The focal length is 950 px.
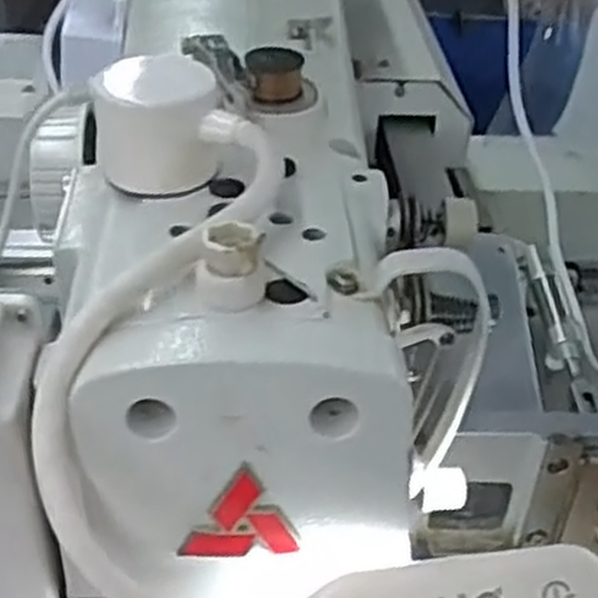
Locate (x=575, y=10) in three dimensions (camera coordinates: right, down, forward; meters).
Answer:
(0.290, -0.302, 1.031)

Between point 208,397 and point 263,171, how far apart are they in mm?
77

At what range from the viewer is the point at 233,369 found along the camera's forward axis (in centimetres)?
25.2

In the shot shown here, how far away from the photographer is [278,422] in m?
0.258

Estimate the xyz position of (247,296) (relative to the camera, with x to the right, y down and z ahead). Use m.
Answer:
(-0.014, 0.000, 0.265)

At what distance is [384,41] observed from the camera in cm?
87.1

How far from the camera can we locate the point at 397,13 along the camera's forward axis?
94.4 cm

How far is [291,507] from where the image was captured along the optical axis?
272 mm

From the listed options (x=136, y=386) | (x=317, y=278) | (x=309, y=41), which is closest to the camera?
(x=136, y=386)

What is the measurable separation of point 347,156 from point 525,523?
0.226 metres

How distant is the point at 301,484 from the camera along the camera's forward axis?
0.268 metres

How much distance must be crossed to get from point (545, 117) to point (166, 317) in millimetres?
908

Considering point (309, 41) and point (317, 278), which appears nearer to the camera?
point (317, 278)

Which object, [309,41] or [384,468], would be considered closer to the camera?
[384,468]

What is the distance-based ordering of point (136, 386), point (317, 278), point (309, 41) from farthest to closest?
point (309, 41), point (317, 278), point (136, 386)

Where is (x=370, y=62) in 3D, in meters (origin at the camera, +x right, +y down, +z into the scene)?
(0.060, -0.201, 0.828)

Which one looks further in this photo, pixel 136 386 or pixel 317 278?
pixel 317 278

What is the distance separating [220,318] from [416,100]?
0.600m

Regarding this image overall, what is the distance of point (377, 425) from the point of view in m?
0.258

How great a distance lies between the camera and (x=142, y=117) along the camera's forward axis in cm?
30.5

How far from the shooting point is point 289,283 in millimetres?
274

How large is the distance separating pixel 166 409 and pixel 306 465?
43 millimetres

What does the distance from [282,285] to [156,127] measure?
0.074 m
